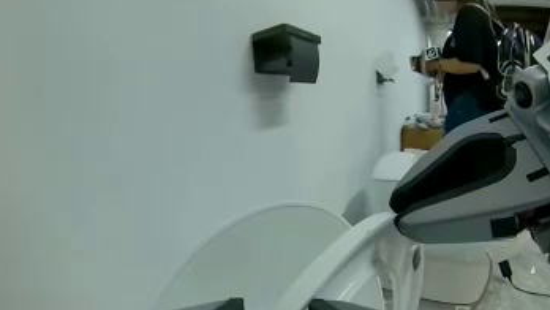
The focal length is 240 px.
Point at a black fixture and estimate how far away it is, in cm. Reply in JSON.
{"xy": [285, 52], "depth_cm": 50.4}
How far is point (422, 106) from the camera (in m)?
3.40
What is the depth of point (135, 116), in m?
0.36
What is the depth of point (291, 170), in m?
0.73
